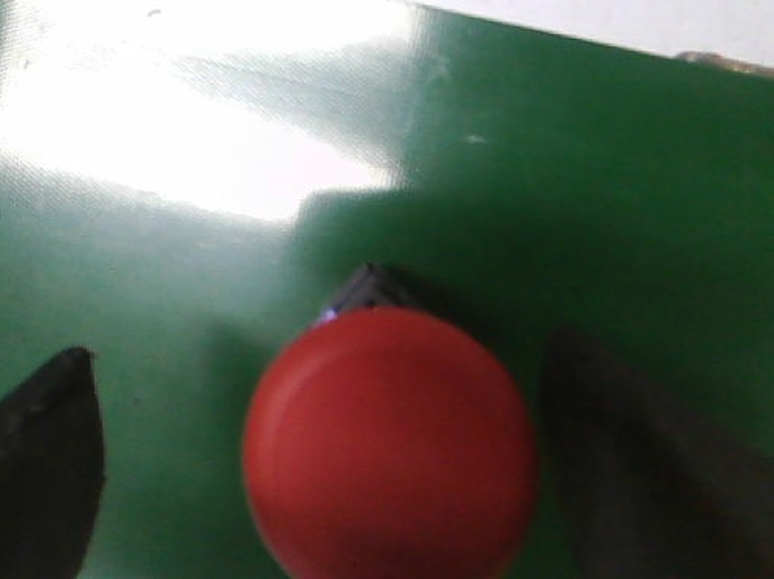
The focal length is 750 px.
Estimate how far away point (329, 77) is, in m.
0.171
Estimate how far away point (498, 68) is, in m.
0.168
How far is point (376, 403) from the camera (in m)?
0.099
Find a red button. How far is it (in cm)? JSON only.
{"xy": [390, 451], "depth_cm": 9.6}
